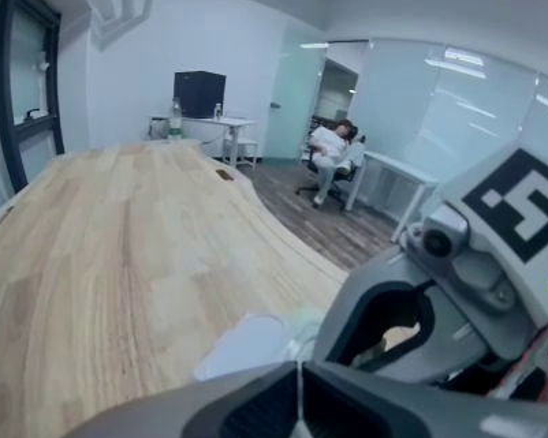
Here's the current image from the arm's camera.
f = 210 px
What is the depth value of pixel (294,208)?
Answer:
approx. 2.4 metres
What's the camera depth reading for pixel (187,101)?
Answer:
approx. 2.1 metres
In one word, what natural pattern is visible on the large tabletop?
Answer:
Woodgrain
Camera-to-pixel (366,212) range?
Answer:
approx. 2.7 metres
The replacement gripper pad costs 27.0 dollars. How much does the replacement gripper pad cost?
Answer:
27.0 dollars
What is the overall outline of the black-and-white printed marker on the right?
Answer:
The printed marker is square.
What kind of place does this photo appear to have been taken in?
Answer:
An office room
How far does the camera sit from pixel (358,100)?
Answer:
approx. 3.0 metres
